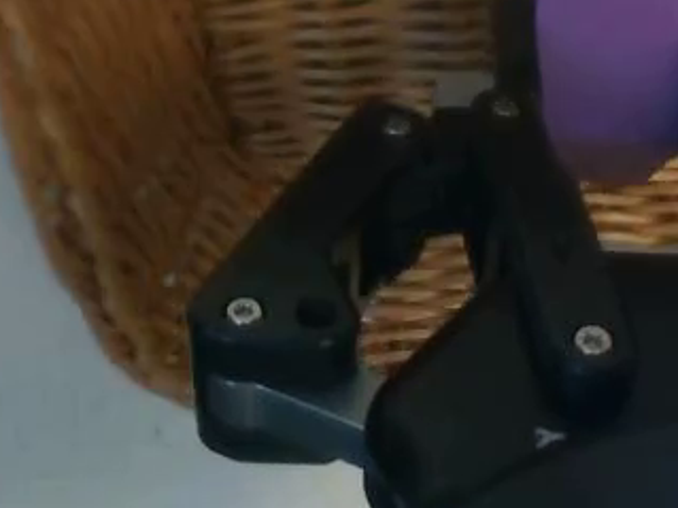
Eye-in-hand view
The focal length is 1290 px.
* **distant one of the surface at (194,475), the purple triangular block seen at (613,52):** The surface at (194,475).
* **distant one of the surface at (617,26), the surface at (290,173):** The surface at (290,173).
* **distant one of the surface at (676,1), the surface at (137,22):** The surface at (137,22).
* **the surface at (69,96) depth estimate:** 271 millimetres.
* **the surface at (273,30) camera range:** 309 millimetres.
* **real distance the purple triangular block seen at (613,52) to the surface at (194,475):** 277 millimetres.
